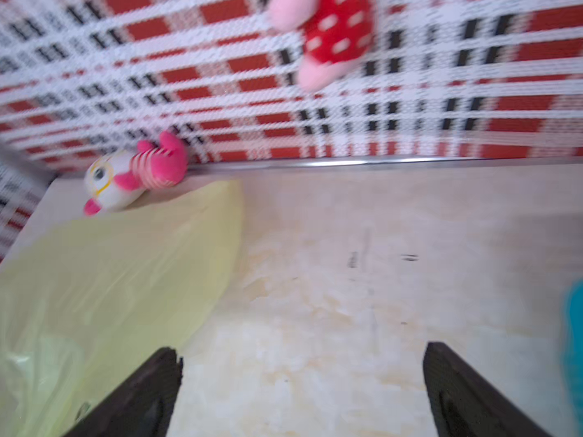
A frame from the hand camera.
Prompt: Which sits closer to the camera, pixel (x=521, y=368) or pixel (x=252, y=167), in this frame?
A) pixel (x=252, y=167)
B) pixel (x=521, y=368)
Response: B

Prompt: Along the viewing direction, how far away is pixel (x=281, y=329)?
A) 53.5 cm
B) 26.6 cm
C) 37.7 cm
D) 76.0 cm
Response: C

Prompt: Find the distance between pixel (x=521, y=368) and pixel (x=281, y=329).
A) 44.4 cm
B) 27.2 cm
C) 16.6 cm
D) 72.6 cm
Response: B

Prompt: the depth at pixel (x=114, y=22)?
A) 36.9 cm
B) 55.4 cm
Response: A

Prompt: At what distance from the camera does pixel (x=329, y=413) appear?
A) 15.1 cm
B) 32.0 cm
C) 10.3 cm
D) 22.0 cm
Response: B

